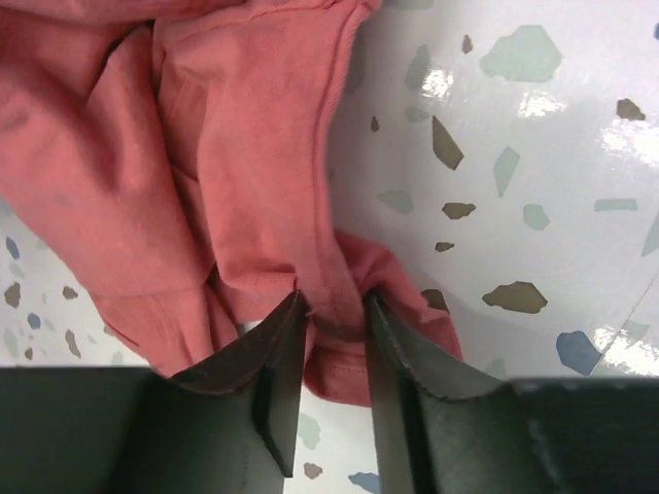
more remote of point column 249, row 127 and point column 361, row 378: point column 361, row 378
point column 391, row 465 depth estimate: 3 inches
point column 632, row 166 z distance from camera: 5 inches
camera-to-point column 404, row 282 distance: 6 inches
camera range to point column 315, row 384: 6 inches
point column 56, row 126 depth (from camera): 5 inches
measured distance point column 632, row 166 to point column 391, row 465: 4 inches
